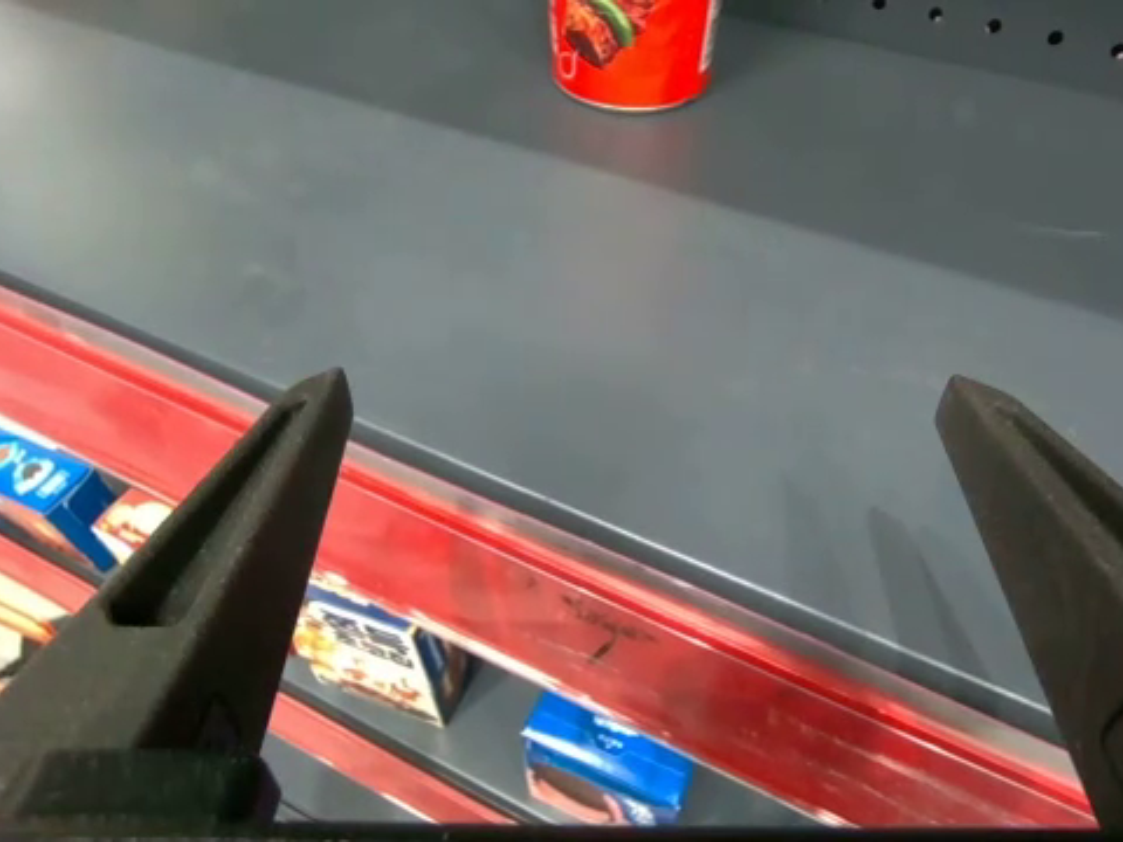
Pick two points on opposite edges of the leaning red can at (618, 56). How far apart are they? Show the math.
Physical span ≈ 6.0 cm
Edge pixels: (553, 56), (707, 56)
Span in the image = 707 − 553 = 154 px
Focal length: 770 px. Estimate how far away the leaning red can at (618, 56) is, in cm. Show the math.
Depth = focal length × physical span ÷ span in the image = 770 × 6.0 ÷ 154 = 30.0 cm
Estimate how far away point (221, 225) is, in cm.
24.1
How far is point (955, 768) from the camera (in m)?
0.154
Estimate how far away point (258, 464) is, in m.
0.099
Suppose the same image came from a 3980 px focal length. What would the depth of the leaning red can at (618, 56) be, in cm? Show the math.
Depth = focal length × physical span ÷ span in the image = 3980 × 6.0 ÷ 154 = 155.1 cm
